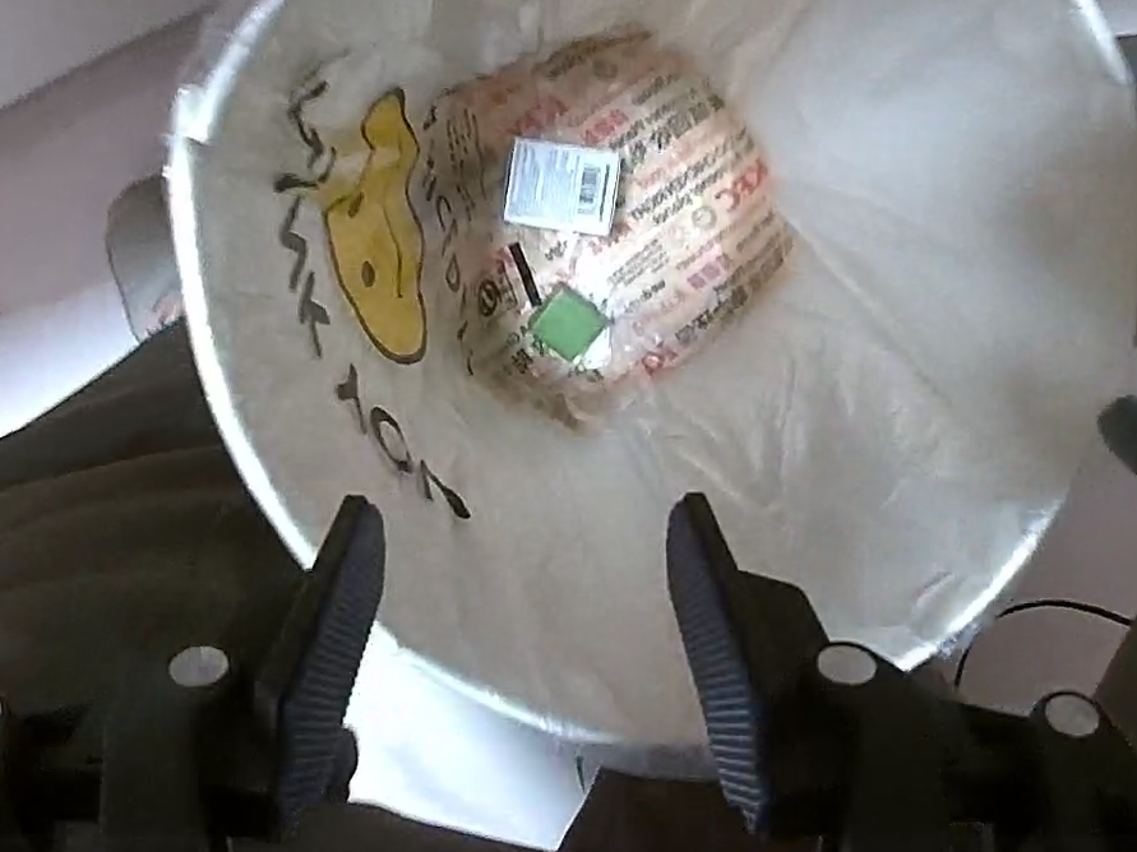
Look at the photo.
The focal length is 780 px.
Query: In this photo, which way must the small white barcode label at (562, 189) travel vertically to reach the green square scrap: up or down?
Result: down
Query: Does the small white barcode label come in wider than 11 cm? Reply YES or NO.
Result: NO
